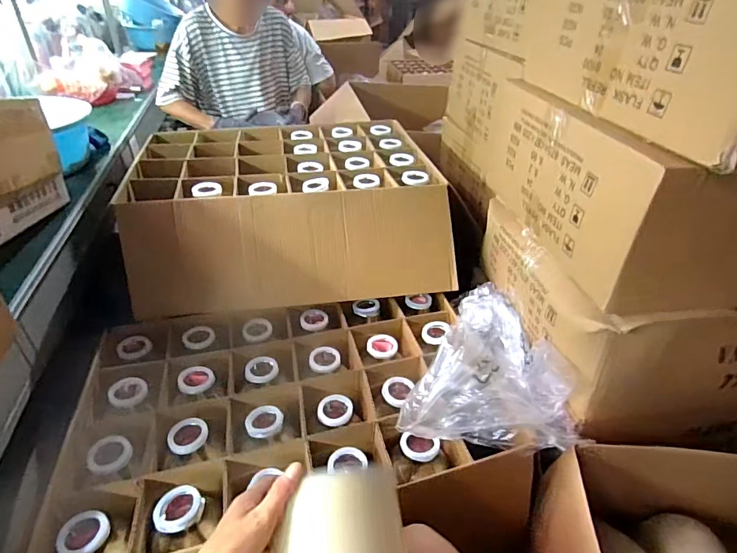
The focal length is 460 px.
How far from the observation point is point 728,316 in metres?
0.63

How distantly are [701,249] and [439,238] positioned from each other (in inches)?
17.53

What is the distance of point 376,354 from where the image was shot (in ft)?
2.80

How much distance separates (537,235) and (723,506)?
27.10 inches

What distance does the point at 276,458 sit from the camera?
2.131ft

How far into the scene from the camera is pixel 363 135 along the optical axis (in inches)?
47.68

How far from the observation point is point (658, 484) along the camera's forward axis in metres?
1.03

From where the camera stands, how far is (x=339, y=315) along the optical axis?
0.94 m

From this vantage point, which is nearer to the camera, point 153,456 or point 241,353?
point 153,456

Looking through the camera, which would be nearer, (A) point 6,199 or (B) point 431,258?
(A) point 6,199

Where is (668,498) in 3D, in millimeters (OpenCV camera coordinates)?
(659, 486, 1015)

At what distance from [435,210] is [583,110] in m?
0.35

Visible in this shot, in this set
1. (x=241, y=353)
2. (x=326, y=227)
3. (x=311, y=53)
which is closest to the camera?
(x=241, y=353)

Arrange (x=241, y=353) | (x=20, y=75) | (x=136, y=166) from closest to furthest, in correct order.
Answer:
(x=241, y=353) → (x=136, y=166) → (x=20, y=75)

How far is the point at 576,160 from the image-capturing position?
2.130ft

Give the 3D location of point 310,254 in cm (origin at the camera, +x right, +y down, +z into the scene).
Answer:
(-11.3, -4.2, 90.6)

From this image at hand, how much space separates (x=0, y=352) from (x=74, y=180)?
1.811 ft

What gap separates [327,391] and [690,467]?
0.81 m

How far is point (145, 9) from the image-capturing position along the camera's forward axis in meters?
2.37

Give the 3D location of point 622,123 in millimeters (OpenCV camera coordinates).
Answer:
(336, -203, 612)

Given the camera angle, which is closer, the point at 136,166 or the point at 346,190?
the point at 346,190

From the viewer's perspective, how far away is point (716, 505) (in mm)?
933

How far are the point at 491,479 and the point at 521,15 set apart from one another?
864 millimetres
